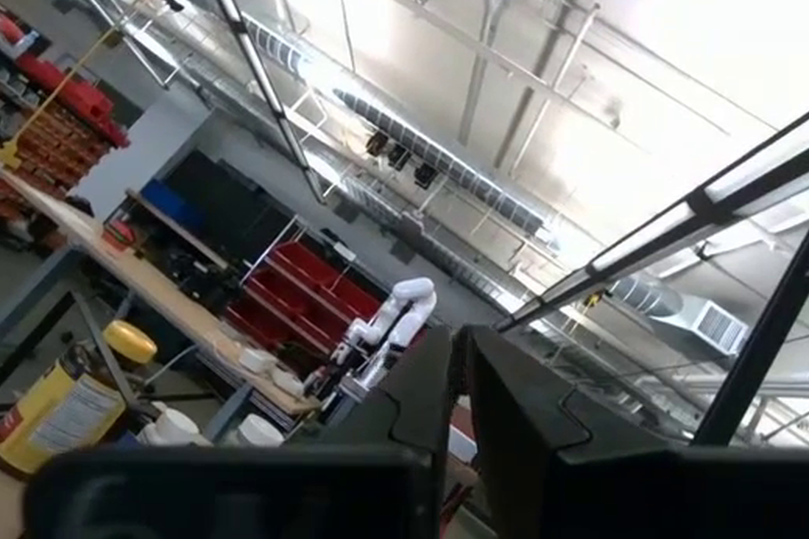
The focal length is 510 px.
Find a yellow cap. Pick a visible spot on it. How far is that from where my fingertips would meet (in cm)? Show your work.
Where the fingertips would meet: at (464, 352), depth ≈ 11.0 cm
Yellow cap: at (128, 340), depth ≈ 45.8 cm
Forward = object depth - fingertip depth = 45.8 - 11.0 = 34.8 cm
Right of the fingertips ≈ -27.5 cm
Down from the fingertips ≈ 5.0 cm
Straight-line distance = sqrt(forward^2 + right^2 + down^2) = sqrt(34.8^2 + (-27.5)^2 + 5.0^2) = 44.6 cm
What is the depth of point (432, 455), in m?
0.056
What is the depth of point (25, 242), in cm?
370.4
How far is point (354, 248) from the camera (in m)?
5.015
